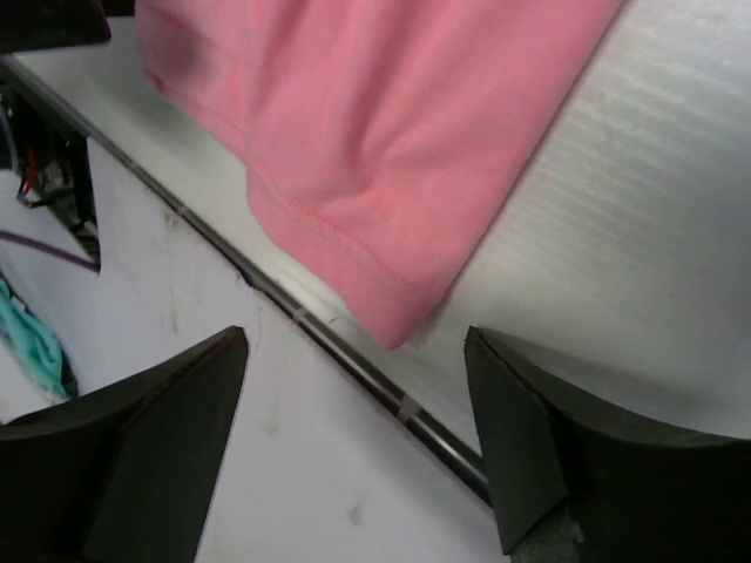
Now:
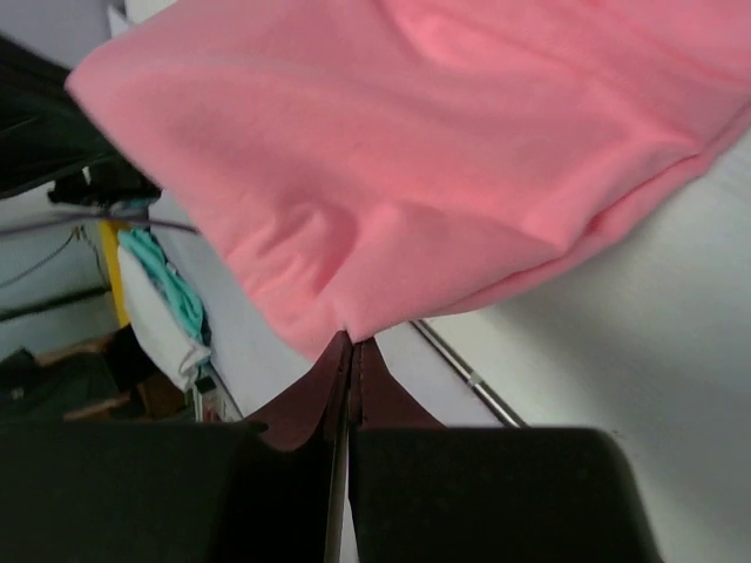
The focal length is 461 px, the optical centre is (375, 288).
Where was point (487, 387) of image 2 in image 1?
[429, 419]
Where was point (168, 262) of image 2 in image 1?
[14, 296]
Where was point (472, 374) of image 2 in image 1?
[403, 400]
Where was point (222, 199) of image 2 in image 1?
out of view
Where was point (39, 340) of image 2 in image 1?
out of view
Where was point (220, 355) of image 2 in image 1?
hidden
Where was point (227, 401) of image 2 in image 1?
hidden
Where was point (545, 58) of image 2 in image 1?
out of view
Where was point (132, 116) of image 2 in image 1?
out of view
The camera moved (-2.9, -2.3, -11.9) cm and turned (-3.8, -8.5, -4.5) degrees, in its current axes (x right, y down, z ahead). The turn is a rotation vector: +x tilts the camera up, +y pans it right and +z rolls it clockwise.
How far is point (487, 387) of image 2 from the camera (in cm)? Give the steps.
In image 1: (429, 419)
Lens distortion: small
Corrected for the turn = (429, 419) rotated by (3.8, 8.5, 4.5) degrees = (489, 396)
Disparity in y = 396 − 387 = 9 px, too small to triangulate
Depth ≈ 29.2 cm
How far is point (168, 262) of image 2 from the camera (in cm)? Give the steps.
In image 1: (14, 296)
Lens distortion: small
Corrected for the turn = (14, 296) rotated by (3.8, 8.5, 4.5) degrees = (114, 243)
Disparity in x = 114 − 168 = -54 px
Pixels from centre = 114 − 375 = -261 px
Depth = (focal length × move right − pixels from centre × move ahead) ÷ disparity = (461 × (-2.9) − (-261) × (-11.9)) ÷ (-54) = (-1336.9 − 3105.9) ÷ (-54) = -4442.8 ÷ (-54) = 82.3 cm
